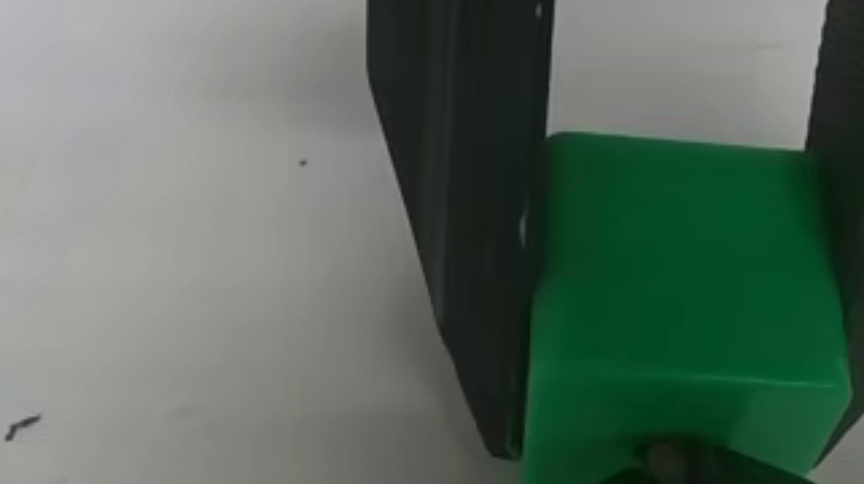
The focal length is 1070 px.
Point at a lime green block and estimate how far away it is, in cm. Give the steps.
Position in the image: (687, 305)
Edges: (534, 321), (843, 339)
Apparent size = √((843 - 534)² + (339 - 321)²) = 310 px
Actual size ≈ 2.6 cm
Distance = focal length × actual size / apparent size = 1070 × 2.6 / 310 = 9.0 cm
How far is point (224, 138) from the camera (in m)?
0.141
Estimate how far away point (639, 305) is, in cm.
9.1
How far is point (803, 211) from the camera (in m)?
0.097
